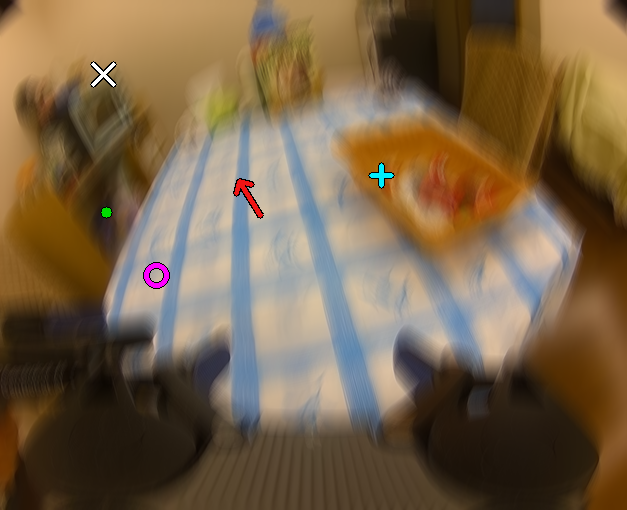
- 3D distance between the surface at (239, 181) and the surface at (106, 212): 101.1 cm
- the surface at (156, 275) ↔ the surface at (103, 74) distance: 145.2 cm
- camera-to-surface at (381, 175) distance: 46.0 cm
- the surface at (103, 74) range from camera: 98.9 cm
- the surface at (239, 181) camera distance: 57.0 cm
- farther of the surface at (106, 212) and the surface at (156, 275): The surface at (106, 212)
